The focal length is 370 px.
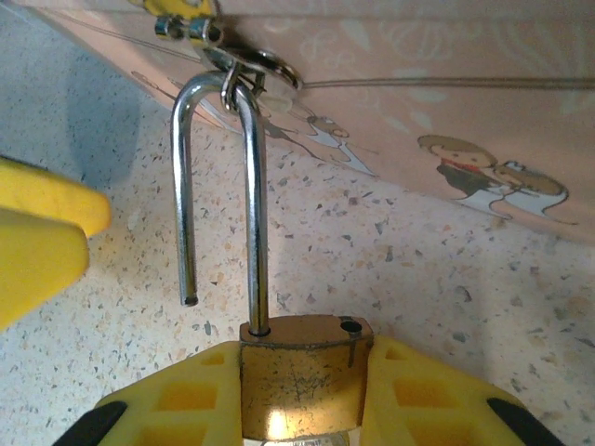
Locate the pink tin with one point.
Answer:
[437,103]

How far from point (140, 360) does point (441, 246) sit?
11.8 cm

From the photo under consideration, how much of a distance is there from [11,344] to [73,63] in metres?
0.197

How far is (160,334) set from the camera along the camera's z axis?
5.48 inches

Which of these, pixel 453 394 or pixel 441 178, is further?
pixel 441 178

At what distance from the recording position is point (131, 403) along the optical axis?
6.3 cm

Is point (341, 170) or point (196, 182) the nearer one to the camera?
point (341, 170)

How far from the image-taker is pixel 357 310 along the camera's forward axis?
4.05 inches

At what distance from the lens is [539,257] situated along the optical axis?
8.4 cm

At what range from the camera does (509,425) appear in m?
0.056

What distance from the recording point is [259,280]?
0.079 m

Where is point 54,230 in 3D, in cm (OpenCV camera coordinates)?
(-6.5, 0.1, 9.6)

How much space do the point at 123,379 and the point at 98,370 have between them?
0.018 metres

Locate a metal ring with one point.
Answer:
(244, 68)

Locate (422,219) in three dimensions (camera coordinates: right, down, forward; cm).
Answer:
(3.4, -0.2, 10.1)

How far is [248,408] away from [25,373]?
0.162 meters

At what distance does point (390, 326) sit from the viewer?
0.097 metres

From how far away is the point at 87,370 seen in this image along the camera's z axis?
15.5 cm

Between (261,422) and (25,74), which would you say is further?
(25,74)

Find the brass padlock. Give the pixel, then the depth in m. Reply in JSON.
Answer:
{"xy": [302, 395], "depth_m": 0.076}
